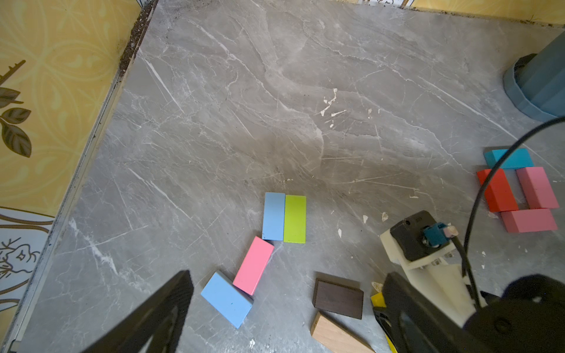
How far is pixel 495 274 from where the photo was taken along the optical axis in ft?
0.90

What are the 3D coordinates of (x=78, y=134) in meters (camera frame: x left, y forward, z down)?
(0.345, 0.331, -0.056)

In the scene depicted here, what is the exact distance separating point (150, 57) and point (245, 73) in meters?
0.18

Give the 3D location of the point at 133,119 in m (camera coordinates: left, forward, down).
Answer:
(0.247, 0.324, -0.079)

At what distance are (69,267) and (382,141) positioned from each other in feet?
1.57

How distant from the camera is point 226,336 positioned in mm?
243

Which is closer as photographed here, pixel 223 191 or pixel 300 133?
pixel 223 191

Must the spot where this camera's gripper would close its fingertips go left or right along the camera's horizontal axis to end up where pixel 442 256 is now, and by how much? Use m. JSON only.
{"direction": "right", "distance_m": 0.148}

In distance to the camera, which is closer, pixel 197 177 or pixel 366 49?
pixel 197 177

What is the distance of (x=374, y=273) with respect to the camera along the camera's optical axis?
0.886 feet

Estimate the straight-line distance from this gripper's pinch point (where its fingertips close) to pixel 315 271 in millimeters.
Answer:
194

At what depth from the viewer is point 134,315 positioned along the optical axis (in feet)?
0.23

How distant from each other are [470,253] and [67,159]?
63.1 cm

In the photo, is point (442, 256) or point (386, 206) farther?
point (386, 206)

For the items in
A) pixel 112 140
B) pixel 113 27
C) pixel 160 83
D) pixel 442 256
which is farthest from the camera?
pixel 113 27

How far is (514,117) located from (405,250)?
14.89 inches

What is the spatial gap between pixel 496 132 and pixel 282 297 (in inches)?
17.34

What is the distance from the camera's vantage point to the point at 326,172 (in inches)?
12.22

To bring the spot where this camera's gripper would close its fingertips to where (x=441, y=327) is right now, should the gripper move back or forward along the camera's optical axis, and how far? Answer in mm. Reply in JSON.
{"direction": "back", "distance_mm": 36}

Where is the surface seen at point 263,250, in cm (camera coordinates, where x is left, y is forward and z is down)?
(2.6, 25.9, 9.8)

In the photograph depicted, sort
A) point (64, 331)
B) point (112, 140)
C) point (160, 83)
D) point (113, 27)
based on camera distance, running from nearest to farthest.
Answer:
1. point (64, 331)
2. point (112, 140)
3. point (160, 83)
4. point (113, 27)

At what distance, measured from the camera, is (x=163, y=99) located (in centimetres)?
33.7

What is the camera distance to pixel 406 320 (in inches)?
3.00

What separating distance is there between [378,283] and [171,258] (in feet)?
0.92

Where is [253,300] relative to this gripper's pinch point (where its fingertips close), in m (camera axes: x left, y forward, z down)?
(0.039, 0.160, 0.107)

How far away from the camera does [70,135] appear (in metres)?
0.32

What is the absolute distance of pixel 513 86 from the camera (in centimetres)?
35.4
